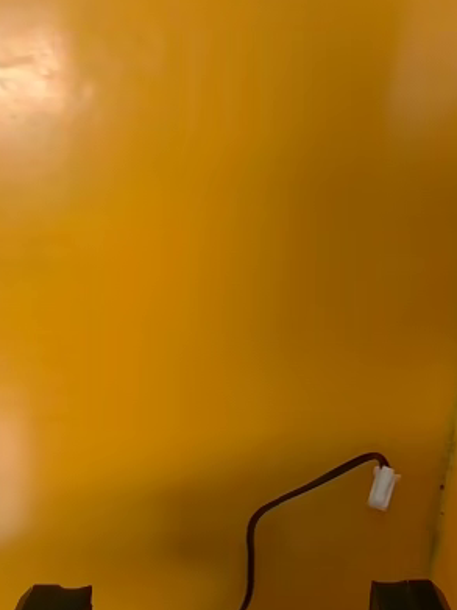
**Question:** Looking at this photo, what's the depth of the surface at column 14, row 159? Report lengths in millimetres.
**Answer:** 112 millimeters

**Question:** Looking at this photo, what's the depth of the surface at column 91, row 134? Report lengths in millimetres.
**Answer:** 112 millimeters

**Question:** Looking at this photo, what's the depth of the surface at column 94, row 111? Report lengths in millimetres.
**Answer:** 111 millimeters

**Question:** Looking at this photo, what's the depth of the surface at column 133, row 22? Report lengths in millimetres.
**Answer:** 107 millimeters

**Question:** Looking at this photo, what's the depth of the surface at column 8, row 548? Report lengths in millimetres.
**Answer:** 134 millimeters

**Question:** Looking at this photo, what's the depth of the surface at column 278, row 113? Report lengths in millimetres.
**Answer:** 114 millimeters

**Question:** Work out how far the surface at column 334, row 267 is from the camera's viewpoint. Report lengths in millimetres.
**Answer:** 123 millimeters

